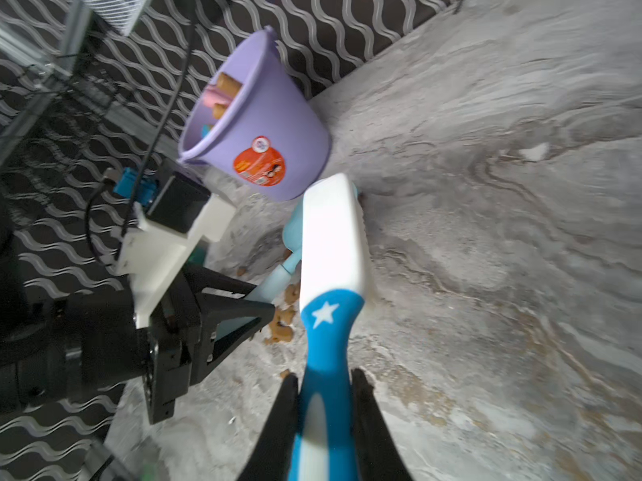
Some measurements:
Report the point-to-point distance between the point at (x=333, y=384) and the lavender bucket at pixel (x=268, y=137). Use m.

0.355

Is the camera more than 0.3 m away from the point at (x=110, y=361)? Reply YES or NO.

NO

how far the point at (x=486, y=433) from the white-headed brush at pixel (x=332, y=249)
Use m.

0.190

